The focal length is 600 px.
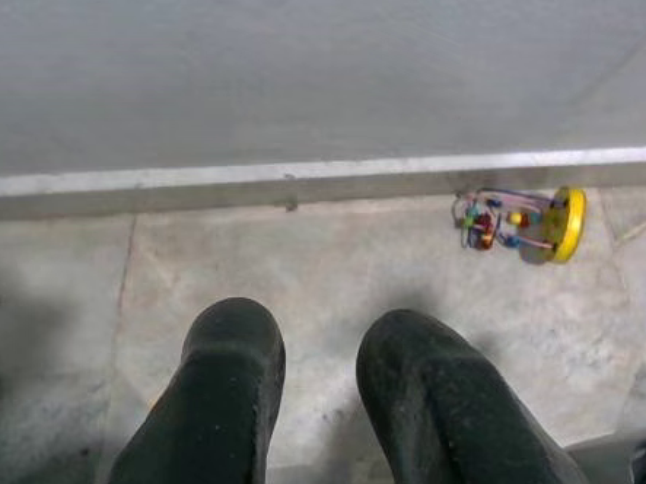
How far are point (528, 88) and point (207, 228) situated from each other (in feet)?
1.17

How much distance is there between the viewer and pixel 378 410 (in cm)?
9.2

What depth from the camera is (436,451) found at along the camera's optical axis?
2.62 inches

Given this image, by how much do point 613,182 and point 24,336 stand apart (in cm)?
70.2

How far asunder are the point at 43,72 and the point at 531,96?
0.37 m

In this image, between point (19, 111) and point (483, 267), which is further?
point (483, 267)

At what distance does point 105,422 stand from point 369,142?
39.8 centimetres

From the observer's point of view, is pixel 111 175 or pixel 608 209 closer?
pixel 111 175

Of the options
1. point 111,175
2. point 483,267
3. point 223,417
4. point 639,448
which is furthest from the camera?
point 483,267

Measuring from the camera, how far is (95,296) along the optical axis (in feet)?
2.06

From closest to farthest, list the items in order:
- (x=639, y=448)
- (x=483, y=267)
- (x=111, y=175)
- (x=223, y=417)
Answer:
1. (x=223, y=417)
2. (x=639, y=448)
3. (x=111, y=175)
4. (x=483, y=267)

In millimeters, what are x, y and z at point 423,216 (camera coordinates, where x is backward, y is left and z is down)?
(-700, -116, -29)

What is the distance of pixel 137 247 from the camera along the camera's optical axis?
2.120ft

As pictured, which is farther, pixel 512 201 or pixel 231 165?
pixel 512 201

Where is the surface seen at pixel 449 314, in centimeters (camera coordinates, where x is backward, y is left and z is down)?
(-68.0, -14.4, 8.3)

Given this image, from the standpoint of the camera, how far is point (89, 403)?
60.6cm

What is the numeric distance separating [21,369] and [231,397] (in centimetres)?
62.9

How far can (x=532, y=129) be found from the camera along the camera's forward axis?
571mm

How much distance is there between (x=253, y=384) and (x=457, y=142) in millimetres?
538

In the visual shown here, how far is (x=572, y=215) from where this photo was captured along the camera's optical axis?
2.098 feet

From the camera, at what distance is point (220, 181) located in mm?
590

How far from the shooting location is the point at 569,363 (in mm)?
691

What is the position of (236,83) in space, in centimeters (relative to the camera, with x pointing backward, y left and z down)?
(-41.8, 6.1, -11.0)
